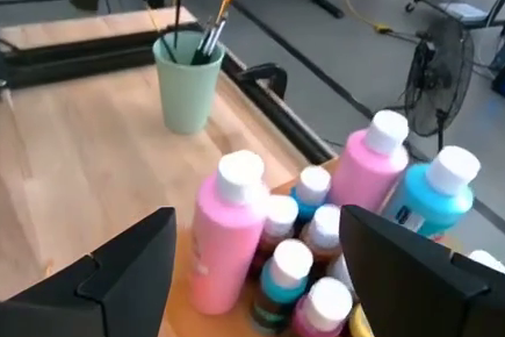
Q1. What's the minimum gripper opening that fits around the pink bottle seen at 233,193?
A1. ~4.6 centimeters.

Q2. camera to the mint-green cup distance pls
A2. ~42.5 centimeters.

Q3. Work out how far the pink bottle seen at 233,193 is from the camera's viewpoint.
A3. ~22.8 centimeters.

